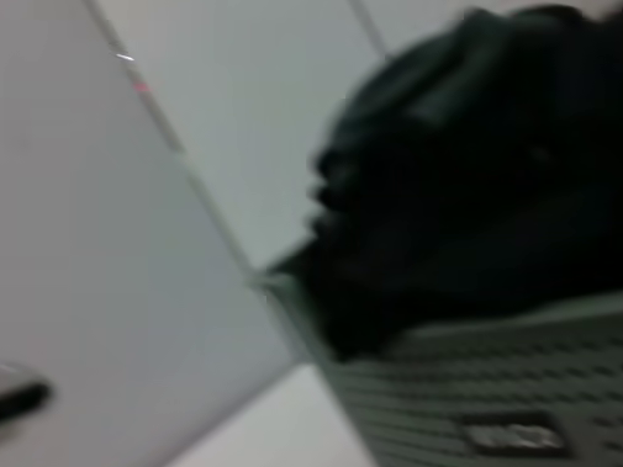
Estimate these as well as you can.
the depth at the spot at pixel x=164, y=462?
0.838 m.

Depth of the spot at pixel x=32, y=221 minus depth of the storage box near x=553, y=435?
Just about 0.544 m.

What's the camera depth reading for the spot at pixel x=499, y=226?
Its depth is about 0.274 m.

Find the real distance, not the image one, between the spot at pixel x=244, y=203 and the storage box near x=553, y=435.
The distance is about 0.632 m.

Which one is closer up, the spot at pixel x=343, y=266 or the spot at pixel x=162, y=279?
The nearer one is the spot at pixel x=343, y=266.

How far into the scene is the spot at pixel x=244, y=203, counting from the camera?
Roughly 0.875 m from the viewpoint.

From where this photo was taken, how far away is the spot at pixel x=143, y=366?
It's about 0.848 m away.

